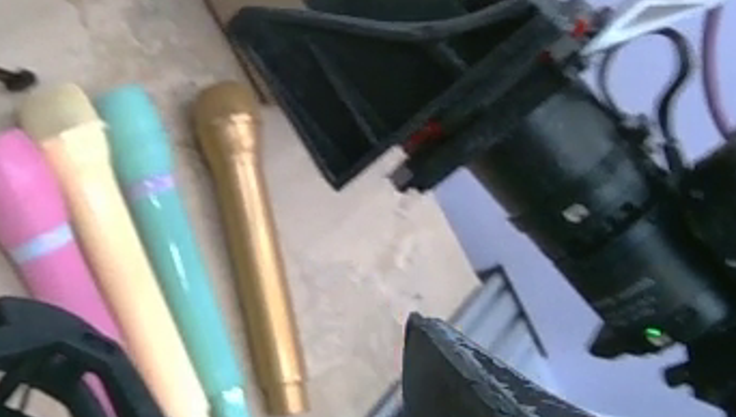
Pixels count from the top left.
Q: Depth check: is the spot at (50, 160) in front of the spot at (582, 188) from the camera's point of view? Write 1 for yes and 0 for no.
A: 0
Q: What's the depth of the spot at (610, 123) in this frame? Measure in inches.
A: Roughly 14.6 inches.
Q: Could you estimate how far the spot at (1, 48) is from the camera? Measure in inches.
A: Roughly 21.4 inches.
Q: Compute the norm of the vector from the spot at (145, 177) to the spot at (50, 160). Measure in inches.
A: Roughly 2.6 inches.
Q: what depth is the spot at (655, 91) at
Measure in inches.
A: Roughly 31.2 inches.
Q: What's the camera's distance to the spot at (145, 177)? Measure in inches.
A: Roughly 22.0 inches.
